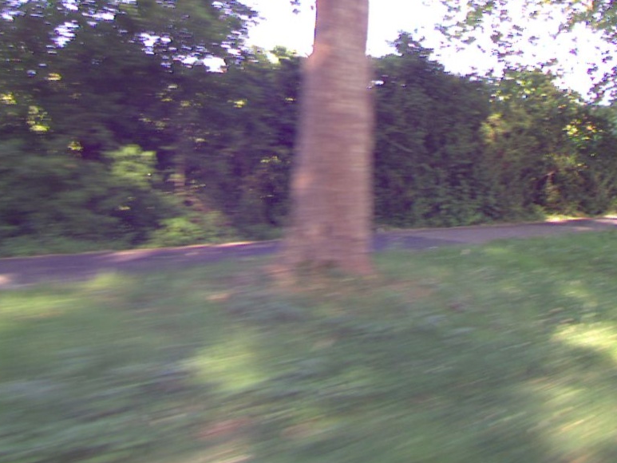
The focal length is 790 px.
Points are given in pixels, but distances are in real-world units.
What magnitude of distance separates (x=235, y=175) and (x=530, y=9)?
33.0ft

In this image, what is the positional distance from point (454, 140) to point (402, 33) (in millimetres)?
2752

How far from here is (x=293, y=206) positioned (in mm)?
8320

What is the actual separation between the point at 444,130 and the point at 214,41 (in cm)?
739

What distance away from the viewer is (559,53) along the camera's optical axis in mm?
22733

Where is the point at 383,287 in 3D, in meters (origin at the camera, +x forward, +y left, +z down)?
(7.50, -0.68, 0.50)

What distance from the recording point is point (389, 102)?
17960 mm

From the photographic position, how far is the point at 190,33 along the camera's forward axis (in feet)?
44.5

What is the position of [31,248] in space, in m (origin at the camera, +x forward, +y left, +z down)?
(11.12, 3.98, 0.25)

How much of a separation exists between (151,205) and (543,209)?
468 inches

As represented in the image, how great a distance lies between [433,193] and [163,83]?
7786 millimetres

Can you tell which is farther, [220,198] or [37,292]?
[220,198]

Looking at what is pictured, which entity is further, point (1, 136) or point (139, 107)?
point (139, 107)

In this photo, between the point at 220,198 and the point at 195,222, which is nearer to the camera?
the point at 195,222

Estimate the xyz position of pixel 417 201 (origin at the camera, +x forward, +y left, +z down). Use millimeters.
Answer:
(18310, -2424, -667)

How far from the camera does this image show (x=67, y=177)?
12712 millimetres

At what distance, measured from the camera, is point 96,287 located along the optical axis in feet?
25.4

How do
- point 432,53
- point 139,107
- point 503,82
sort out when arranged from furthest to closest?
point 503,82
point 432,53
point 139,107

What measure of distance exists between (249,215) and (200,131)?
1.82 m

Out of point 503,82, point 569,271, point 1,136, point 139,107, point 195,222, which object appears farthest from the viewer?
point 503,82

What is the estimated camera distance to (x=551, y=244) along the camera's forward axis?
12628 mm

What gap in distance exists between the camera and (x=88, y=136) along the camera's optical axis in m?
13.5

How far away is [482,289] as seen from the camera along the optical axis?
8201mm
